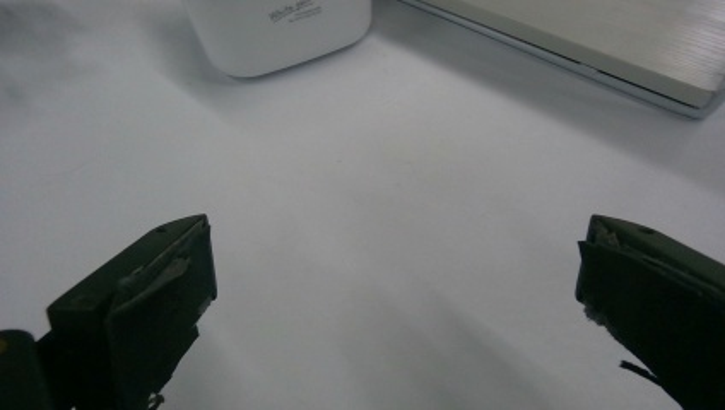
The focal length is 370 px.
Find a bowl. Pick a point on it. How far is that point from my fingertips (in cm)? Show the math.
Where the fingertips would meet: at (391, 226), depth: about 11.2 cm
Bowl: at (277, 35), depth: about 20.3 cm
Forward = object depth - fingertip depth = 20.3 - 11.2 = 9.1 cm
Right of the fingertips: about -5.5 cm
Down from the fingertips: about -9.9 cm
Distance = sqrt(forward^2 + right^2 + down^2) = sqrt(9.1^2 + (-5.5)^2 + (-9.9)^2) = 14.5 cm
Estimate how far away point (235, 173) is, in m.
0.182
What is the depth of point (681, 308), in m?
0.064
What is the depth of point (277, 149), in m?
0.190
